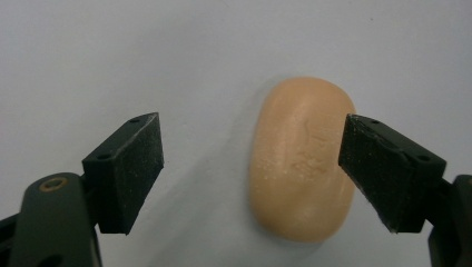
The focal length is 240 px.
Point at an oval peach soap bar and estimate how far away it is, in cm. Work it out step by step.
Location: (301, 185)
Endpoints: (300, 240), (303, 77)
Size in pixels = sqrt((303 - 300)**2 + (240 - 77)**2) = 163 px
Real size ~ 9.1 cm
Distance = focal length * real size / size in pixels = 240 * 9.1 / 163 = 13.4 cm
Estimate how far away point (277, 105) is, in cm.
13.9
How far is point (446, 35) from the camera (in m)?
0.173
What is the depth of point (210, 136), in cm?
15.4
